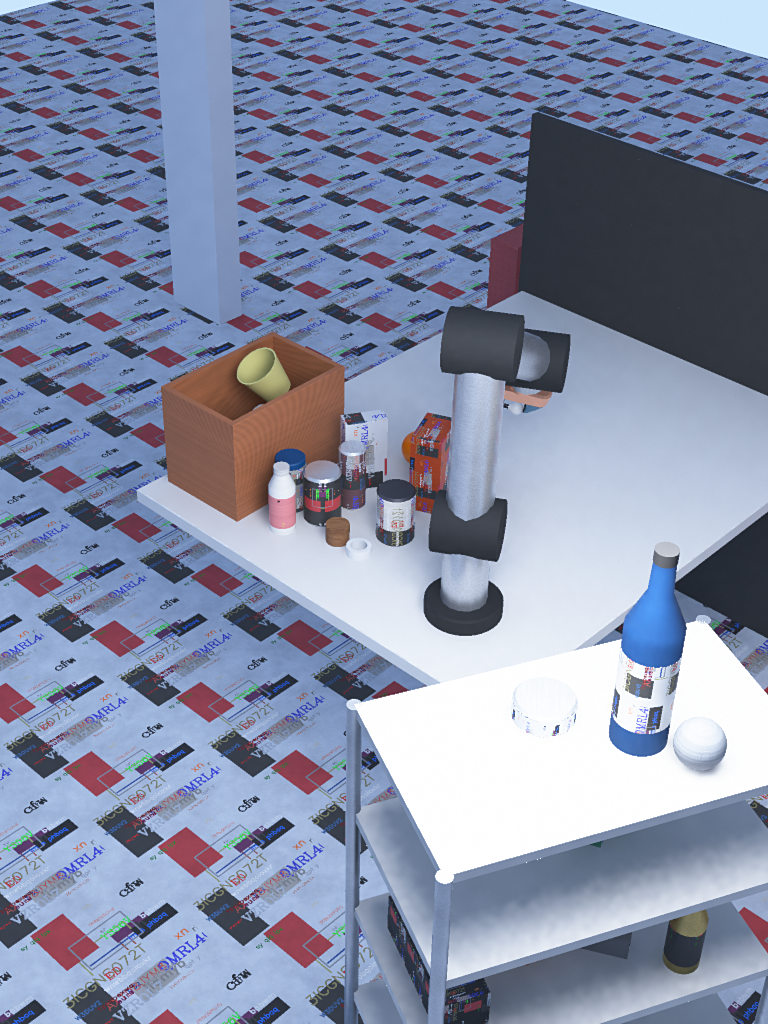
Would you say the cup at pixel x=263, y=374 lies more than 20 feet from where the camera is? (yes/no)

No.

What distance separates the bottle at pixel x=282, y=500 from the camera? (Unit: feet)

9.5 feet.

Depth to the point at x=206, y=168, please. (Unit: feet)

15.1 feet.

